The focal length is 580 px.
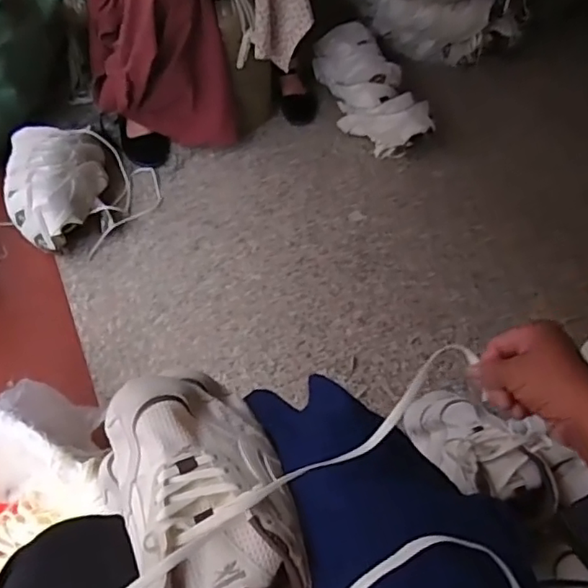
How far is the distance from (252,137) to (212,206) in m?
0.254

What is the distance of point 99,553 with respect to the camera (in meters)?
0.471

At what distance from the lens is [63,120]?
1474 mm

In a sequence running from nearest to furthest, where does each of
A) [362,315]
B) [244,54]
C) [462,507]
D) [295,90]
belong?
[462,507] → [362,315] → [244,54] → [295,90]

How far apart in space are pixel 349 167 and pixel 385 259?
0.329 meters

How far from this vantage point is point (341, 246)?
4.033 ft

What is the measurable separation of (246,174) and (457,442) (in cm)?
81.2

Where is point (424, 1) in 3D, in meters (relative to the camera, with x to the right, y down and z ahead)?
(0.342, -0.771, 1.525)

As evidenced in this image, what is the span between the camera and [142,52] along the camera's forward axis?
3.876 feet

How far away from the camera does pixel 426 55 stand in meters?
1.647

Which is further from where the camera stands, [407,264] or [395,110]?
[395,110]

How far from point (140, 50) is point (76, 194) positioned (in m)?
0.321

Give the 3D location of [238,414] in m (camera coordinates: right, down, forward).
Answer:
(-0.052, 0.112, 0.537)

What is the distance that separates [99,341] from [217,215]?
37.8cm

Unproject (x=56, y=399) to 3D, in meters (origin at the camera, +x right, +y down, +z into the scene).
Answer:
(-0.342, 0.152, 0.834)

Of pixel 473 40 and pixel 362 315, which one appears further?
pixel 473 40

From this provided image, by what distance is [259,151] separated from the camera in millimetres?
1416

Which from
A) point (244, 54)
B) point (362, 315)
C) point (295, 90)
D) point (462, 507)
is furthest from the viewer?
point (295, 90)

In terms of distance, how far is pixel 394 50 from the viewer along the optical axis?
1650 mm

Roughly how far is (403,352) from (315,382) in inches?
18.16

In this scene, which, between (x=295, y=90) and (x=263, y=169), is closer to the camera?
(x=263, y=169)

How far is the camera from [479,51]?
1649 mm

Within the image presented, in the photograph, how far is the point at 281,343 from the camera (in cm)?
107.1
